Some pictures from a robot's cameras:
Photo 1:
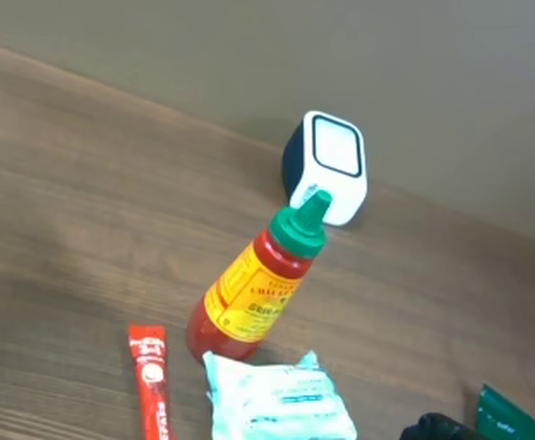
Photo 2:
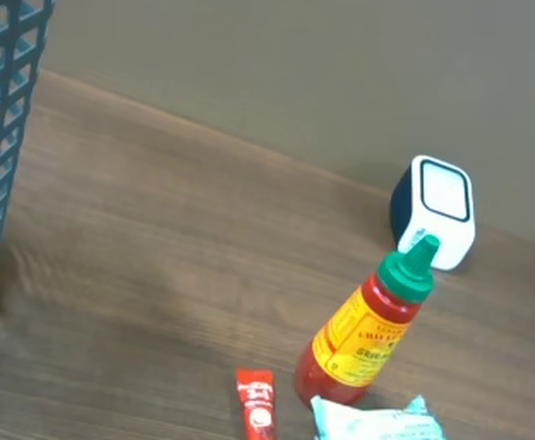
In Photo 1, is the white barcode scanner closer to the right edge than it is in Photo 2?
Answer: no
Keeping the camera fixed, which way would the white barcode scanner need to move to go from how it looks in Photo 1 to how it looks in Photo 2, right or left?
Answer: right
